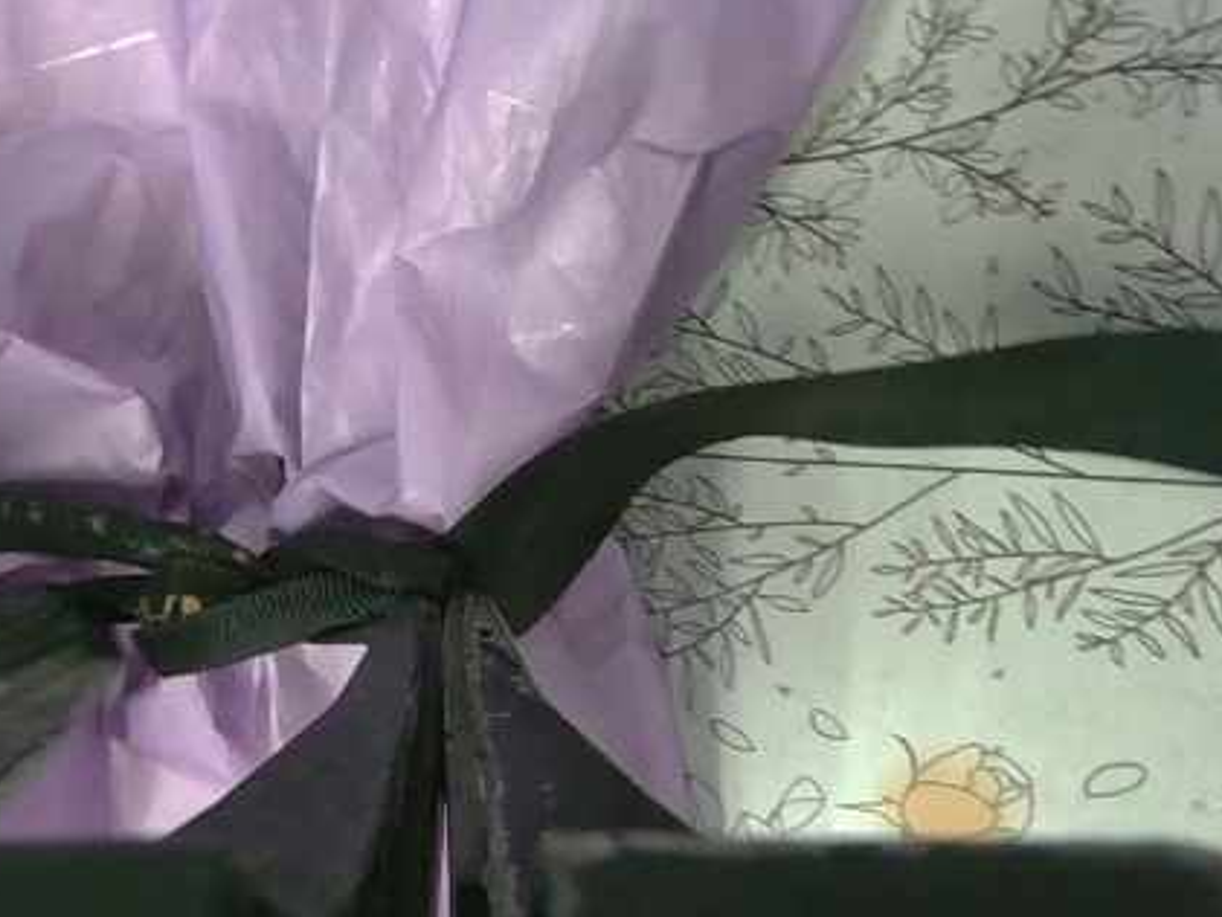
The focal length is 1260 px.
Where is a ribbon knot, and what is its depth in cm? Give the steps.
Pixel: (222, 602)
Opposite edges: (190, 671), (205, 530)
Size in the image = sqrt((205 - 190)**2 + (671 - 530)**2) = 142 px
True size ~ 1.9 cm
Depth = focal length * true size / size in the image = 1260 * 1.9 / 142 = 16.9 cm
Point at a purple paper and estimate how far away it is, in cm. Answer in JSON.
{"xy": [309, 56], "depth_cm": 16.8}
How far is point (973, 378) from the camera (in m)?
0.173
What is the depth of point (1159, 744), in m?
0.171
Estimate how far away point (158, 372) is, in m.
0.201
